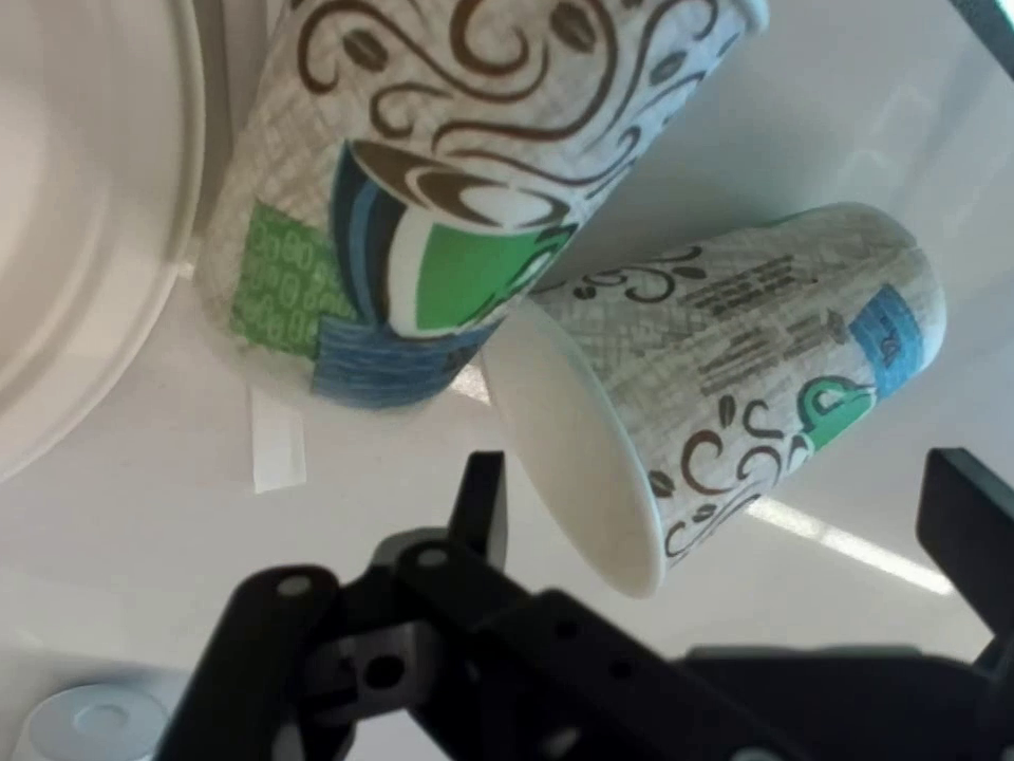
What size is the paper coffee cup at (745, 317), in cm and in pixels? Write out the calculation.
Actual size ≈ 12.4 cm
Endpoints: (538, 489), (876, 209)
Apparent size = √((876 − 538)² + (489 − 209)²) = 439 px
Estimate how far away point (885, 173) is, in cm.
26.8
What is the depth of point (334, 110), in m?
0.131
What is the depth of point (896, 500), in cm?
35.1
